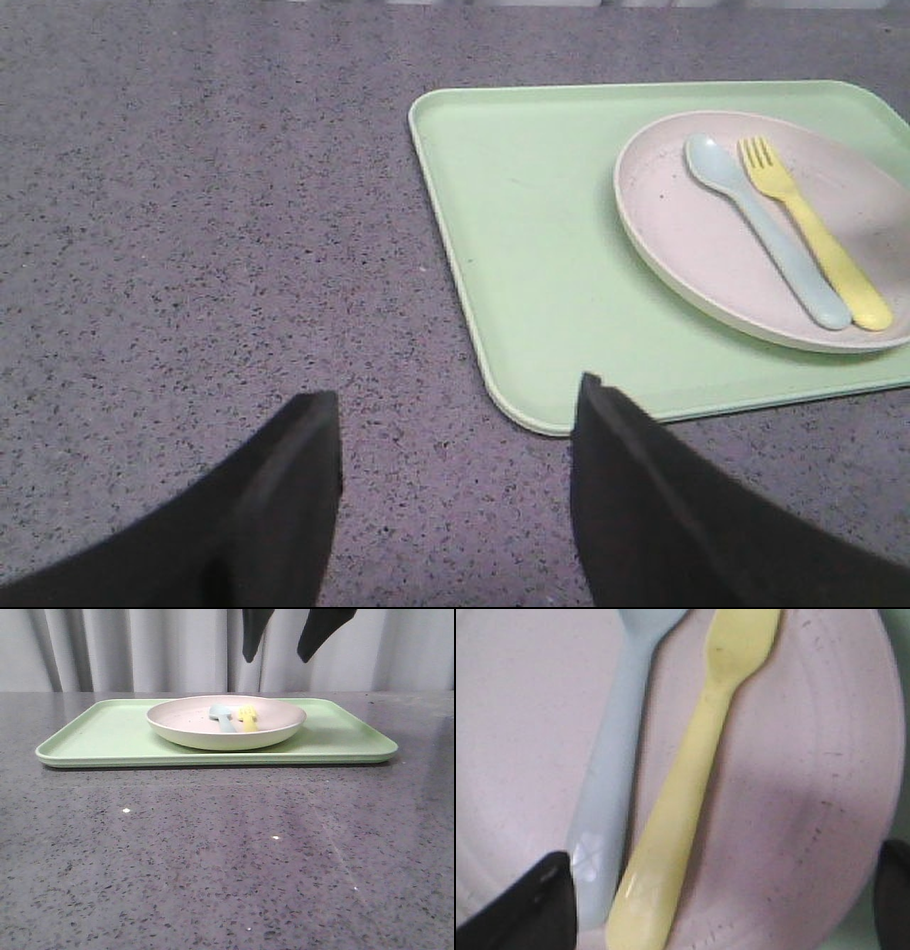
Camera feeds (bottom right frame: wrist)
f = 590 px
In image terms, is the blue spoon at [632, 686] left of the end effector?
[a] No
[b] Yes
b

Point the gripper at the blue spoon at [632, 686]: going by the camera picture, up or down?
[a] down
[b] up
b

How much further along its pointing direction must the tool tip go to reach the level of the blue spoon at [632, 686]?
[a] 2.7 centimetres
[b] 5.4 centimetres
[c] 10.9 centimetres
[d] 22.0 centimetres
c

